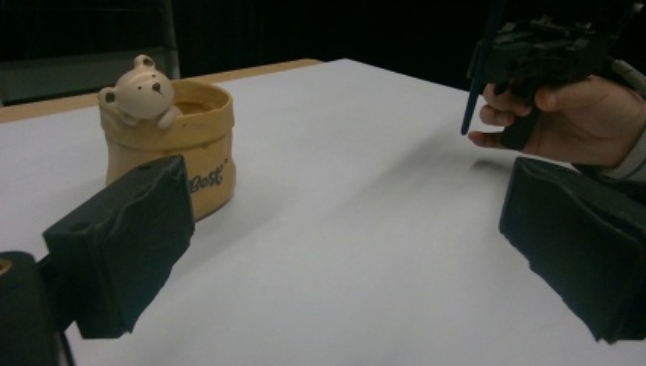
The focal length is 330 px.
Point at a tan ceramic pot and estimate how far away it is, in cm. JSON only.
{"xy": [198, 134], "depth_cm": 19.6}
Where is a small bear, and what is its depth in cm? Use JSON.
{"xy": [137, 101], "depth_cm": 16.2}
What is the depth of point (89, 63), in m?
1.489
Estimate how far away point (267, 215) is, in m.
0.242
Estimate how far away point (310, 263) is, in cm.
20.8
